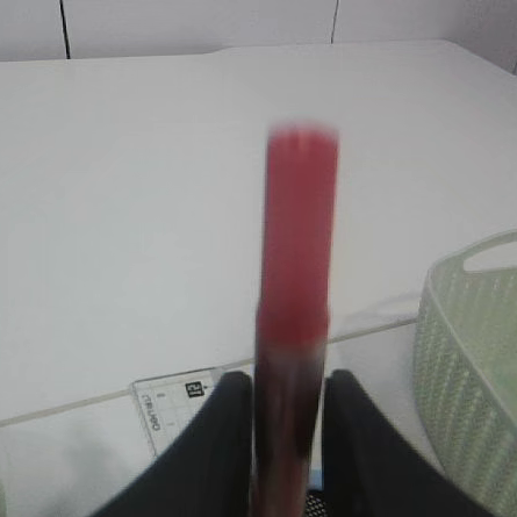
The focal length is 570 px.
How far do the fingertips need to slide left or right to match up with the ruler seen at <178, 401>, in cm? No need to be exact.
6 centimeters left.
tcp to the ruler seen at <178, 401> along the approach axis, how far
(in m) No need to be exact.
Around 0.19 meters.
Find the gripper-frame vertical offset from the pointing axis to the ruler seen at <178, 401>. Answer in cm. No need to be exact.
13 centimeters down.
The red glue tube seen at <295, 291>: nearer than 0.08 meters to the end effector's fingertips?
Yes.
